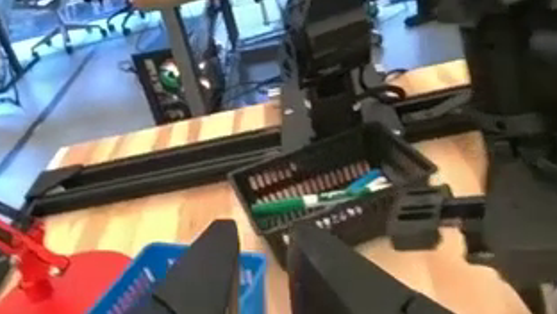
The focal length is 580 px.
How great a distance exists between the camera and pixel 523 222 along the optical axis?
0.292 m

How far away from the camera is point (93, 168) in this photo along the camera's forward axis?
0.701 meters

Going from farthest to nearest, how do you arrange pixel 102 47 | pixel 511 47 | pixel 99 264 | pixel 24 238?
pixel 102 47, pixel 99 264, pixel 24 238, pixel 511 47

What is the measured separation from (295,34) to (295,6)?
0.027m

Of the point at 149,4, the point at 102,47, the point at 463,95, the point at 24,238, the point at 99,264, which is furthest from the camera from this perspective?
the point at 102,47

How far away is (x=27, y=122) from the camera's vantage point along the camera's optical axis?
3442mm

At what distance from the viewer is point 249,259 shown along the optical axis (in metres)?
0.421

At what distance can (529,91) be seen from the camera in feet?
0.959

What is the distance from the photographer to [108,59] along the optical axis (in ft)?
13.696

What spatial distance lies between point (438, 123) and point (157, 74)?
198.9 centimetres

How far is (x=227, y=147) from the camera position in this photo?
2.215 feet

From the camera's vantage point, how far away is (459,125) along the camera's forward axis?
613mm

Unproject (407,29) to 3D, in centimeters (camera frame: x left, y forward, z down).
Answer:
(-69.0, 322.5, -69.4)

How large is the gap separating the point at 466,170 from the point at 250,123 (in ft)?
0.935

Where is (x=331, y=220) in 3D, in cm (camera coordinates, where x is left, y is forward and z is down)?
(-4.0, 47.3, 5.1)

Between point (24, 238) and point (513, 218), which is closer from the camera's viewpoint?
point (513, 218)

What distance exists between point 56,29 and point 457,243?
168.59 inches

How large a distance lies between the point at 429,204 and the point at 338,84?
24.6 centimetres

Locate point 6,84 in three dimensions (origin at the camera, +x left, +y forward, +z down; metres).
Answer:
(1.975, 3.984, -0.524)

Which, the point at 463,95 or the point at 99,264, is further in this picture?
the point at 463,95

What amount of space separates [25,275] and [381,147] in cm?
33.8

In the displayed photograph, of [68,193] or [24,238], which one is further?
[68,193]

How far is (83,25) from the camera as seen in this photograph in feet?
13.573
